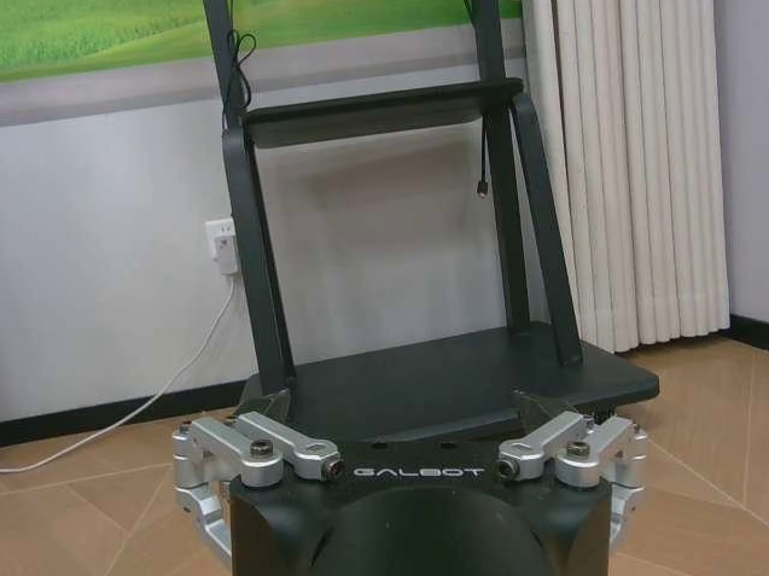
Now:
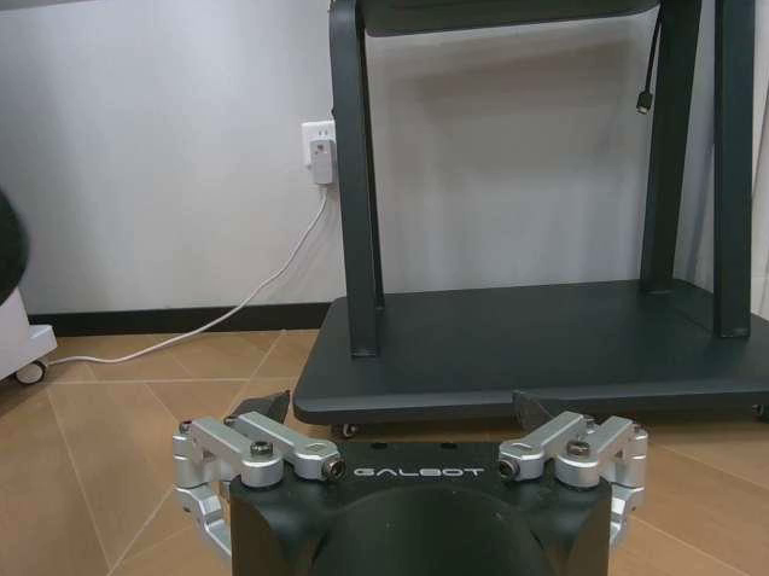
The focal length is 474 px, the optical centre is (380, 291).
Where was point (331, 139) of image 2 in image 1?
[233, 234]
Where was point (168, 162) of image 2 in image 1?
[76, 266]
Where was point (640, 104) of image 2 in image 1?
[479, 190]
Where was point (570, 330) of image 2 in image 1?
[452, 375]
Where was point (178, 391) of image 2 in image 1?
[101, 486]
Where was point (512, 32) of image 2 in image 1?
[377, 138]
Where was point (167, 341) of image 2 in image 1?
[84, 439]
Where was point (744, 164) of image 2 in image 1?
[553, 232]
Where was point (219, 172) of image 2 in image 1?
[128, 271]
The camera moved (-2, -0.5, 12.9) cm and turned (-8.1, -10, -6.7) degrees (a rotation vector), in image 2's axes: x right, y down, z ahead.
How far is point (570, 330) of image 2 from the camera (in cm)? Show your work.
Match in image 1: (452, 375)
Lens distortion: small
Without the rotation = (452, 375) rotated by (8.1, 10, 6.7) degrees = (531, 322)
Shift in x = 531 - 570 = -39 px
Pixels from centre = 531 - 380 = 151 px
Depth = (focal length × move right - pixels from centre × move ahead) / shift = (474 × (-2) - 151 × 12.9) / (-39) = (-948 - 1947.9) / (-39) = -2895.9 / (-39) = 74.3 cm
